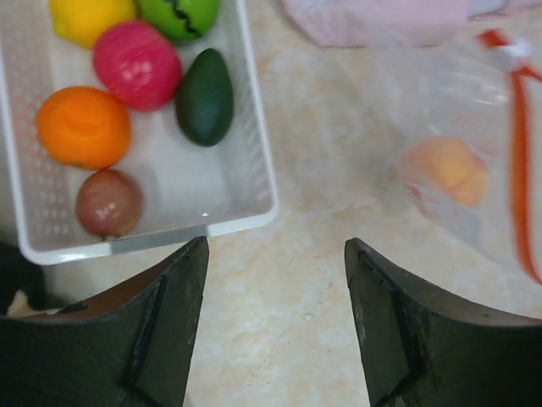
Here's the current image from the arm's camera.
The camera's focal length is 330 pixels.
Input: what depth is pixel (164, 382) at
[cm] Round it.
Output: 9 centimetres
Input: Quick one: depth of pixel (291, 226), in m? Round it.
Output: 0.38 metres
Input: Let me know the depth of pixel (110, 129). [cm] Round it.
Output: 29 centimetres
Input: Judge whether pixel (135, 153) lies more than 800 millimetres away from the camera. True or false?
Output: False
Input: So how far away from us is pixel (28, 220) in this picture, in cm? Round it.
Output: 26 centimetres
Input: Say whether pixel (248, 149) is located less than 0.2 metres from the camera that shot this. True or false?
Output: False
